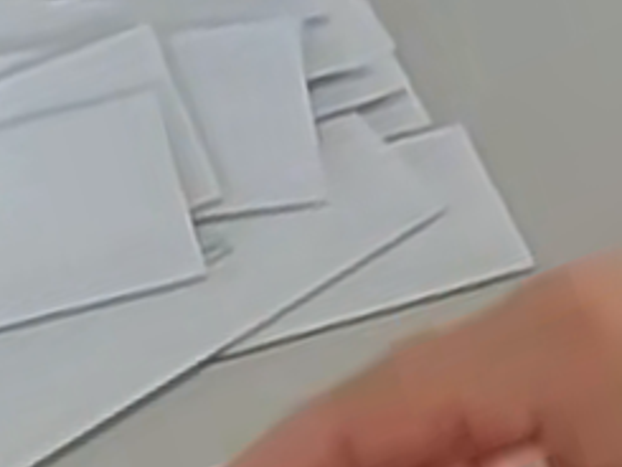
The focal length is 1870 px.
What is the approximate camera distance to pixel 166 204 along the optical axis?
0.42 metres

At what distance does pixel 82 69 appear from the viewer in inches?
16.78

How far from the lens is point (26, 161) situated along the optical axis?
41.5 cm

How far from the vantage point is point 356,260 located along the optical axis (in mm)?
426

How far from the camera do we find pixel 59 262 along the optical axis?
41.2cm

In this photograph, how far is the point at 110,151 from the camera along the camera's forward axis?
1.374ft

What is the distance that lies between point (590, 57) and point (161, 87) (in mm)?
370

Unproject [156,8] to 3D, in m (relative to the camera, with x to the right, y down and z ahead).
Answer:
(-0.037, -0.053, 0.443)

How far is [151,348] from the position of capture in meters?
0.41

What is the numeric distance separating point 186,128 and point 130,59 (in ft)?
0.07

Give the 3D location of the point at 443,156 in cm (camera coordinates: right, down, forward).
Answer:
(3.1, -1.8, 44.6)

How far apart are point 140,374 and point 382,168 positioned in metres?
0.08

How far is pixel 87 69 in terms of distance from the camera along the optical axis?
42.6cm

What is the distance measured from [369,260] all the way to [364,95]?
0.150 ft

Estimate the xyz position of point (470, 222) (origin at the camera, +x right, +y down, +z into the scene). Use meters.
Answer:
(0.036, -0.002, 0.433)

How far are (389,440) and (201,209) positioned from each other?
113 millimetres

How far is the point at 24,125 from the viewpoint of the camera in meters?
0.42

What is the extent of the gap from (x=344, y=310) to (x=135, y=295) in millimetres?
47
